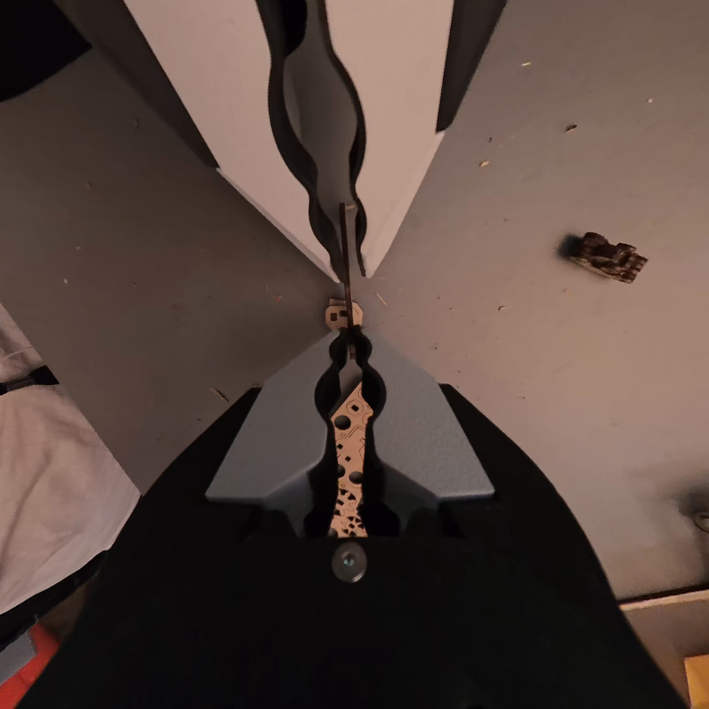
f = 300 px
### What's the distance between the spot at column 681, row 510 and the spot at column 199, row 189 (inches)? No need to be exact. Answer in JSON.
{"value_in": 13}

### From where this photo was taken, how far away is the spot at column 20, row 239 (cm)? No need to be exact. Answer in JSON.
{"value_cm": 16}

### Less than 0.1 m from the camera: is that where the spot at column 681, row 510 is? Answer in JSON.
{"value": false}

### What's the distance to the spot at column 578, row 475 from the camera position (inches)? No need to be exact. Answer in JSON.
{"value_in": 7}

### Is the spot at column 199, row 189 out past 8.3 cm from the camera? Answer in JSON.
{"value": true}

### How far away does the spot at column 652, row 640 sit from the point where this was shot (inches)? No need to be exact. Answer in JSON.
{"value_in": 9}

